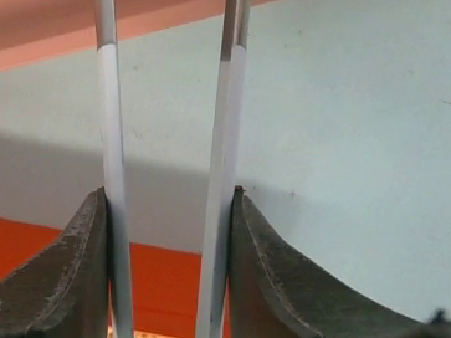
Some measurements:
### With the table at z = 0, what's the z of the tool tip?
9.4 centimeters

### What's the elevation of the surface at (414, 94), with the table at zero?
0.0 centimeters

